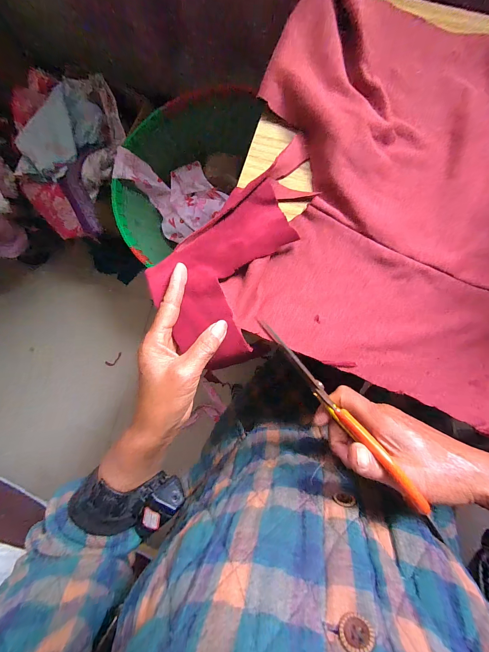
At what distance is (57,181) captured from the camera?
0.728 metres

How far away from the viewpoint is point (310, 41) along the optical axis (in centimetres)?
28.1

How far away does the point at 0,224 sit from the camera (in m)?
0.824

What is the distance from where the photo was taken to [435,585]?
17.7 cm

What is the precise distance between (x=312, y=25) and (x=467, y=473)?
456 millimetres

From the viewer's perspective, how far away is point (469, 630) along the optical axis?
0.160 m

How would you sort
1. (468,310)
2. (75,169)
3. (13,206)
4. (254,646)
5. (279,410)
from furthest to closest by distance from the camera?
1. (13,206)
2. (75,169)
3. (279,410)
4. (468,310)
5. (254,646)

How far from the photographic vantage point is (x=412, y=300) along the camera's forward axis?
28.2 cm

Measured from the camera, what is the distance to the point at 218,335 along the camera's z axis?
0.262 m

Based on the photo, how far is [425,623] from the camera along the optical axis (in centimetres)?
15.2

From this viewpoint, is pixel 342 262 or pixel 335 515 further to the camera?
pixel 342 262

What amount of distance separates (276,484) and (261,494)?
18mm

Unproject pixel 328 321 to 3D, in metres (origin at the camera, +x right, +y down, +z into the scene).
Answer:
(0.092, -0.005, 0.287)

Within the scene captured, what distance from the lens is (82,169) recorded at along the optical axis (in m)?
0.709

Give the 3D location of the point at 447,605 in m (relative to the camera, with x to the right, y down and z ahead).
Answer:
(0.131, 0.181, 0.169)

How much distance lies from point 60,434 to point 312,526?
1.814m

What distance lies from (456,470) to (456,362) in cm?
12.3

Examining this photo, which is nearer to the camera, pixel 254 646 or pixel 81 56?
pixel 254 646

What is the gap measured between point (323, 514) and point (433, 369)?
0.615ft

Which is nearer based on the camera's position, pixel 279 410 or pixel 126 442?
pixel 126 442

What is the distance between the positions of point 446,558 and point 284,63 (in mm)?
477

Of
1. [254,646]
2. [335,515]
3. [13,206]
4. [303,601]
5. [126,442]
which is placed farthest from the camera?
[13,206]

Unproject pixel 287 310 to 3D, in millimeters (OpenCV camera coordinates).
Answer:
(47, -17, 288)
